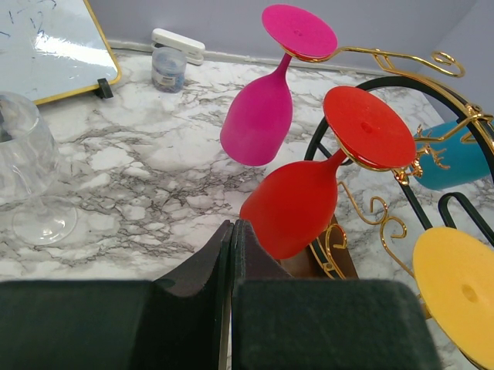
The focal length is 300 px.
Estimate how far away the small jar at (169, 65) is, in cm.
52.0
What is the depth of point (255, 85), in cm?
33.3
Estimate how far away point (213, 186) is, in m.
0.473
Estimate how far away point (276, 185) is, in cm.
27.5
